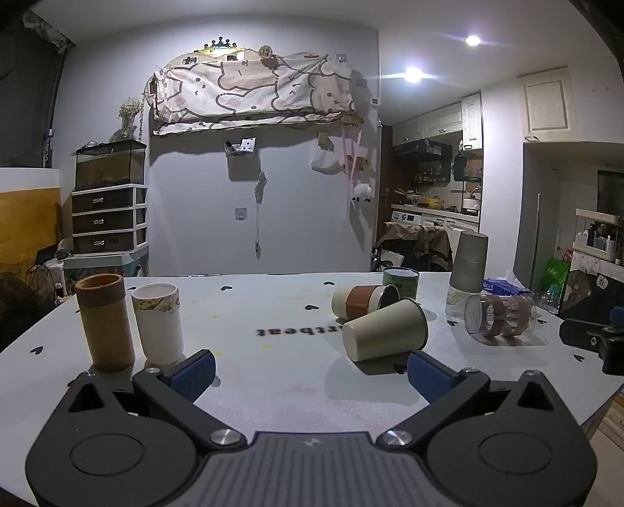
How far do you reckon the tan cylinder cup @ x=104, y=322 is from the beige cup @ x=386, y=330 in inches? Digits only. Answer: 14.4
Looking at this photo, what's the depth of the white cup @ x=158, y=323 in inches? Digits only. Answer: 12.7
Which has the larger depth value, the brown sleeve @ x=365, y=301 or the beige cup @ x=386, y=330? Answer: brown sleeve
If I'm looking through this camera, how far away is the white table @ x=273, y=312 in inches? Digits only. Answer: 21.4
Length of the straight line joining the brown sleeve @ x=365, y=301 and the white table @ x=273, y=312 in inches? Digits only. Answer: 7.1
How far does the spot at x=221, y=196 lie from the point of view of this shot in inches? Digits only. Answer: 49.3
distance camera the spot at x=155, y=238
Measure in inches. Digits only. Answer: 48.9
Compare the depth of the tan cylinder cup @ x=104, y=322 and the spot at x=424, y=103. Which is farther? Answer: spot at x=424, y=103
